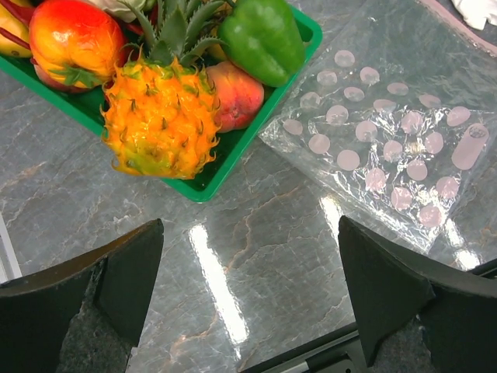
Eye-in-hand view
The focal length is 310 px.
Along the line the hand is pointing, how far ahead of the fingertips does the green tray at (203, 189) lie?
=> 13.1 centimeters
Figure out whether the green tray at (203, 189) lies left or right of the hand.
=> Left
